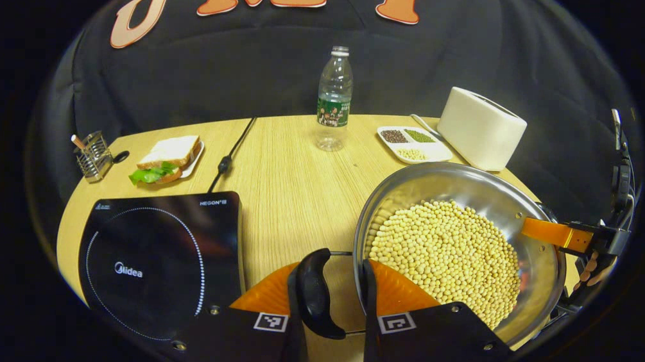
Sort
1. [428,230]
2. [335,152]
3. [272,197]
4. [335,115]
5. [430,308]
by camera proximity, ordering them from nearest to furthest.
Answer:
[430,308], [428,230], [272,197], [335,115], [335,152]

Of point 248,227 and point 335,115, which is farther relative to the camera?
point 335,115

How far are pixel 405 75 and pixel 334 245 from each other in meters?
0.633

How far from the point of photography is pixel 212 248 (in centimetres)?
16.5

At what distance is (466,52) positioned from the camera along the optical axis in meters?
0.478

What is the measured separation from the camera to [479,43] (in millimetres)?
439

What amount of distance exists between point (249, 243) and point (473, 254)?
0.862 ft

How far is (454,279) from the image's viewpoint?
15.3cm

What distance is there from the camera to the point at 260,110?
579 mm

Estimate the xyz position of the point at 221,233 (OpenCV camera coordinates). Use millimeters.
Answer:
(-101, 61, 182)

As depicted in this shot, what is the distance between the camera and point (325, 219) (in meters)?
0.265

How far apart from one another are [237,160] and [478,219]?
0.405 meters

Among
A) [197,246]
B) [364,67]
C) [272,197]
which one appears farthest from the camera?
[364,67]

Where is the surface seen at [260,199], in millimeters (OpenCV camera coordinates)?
(-89, 31, 286)

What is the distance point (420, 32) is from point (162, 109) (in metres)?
0.903

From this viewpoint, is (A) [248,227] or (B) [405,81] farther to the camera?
(B) [405,81]

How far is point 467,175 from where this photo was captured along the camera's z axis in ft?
0.698

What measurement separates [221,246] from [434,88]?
798mm

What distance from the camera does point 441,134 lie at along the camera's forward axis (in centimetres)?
49.8

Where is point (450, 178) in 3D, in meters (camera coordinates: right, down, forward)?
(0.156, -0.002, 0.216)

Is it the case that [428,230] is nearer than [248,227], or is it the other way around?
[428,230]

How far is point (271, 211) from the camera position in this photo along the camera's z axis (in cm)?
27.1

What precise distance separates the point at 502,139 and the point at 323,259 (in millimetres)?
404
